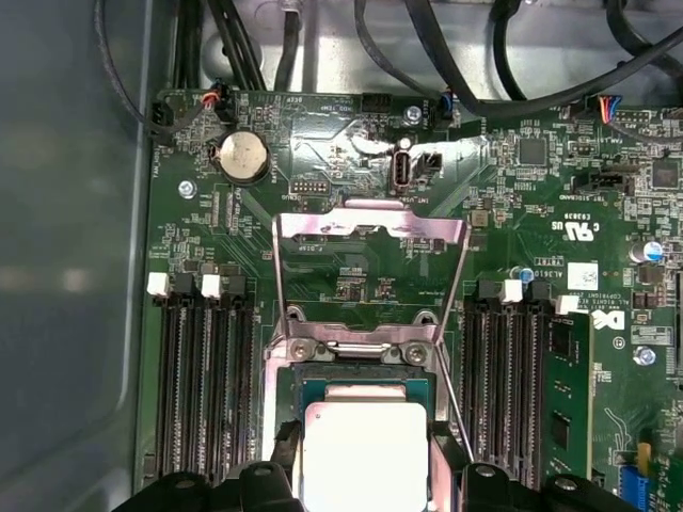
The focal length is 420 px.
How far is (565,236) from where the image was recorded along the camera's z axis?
0.179 meters

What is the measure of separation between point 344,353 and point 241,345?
43mm

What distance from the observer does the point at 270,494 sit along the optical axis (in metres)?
0.095

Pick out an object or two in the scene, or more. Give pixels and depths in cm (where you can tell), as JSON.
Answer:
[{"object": "load plate", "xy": [367, 224]}, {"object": "cpu", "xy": [363, 453], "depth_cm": 14.6}]

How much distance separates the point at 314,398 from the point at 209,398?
1.92 inches

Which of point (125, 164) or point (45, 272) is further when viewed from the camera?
point (125, 164)

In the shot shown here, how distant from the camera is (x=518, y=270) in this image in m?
0.178

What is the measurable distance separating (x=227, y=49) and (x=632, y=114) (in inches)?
7.19

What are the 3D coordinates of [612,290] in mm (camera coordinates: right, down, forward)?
(116, 12, 179)

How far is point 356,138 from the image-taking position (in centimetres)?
18.1

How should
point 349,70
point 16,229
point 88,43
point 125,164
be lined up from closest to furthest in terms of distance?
point 16,229, point 88,43, point 125,164, point 349,70

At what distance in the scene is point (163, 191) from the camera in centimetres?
17.9

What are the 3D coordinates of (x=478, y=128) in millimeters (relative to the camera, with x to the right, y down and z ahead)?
(60, -58, 182)

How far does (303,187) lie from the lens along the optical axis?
18.0 centimetres

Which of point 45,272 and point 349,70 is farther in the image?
point 349,70

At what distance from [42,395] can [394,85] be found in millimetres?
179

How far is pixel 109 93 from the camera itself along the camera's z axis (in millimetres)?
149

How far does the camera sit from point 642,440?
176mm
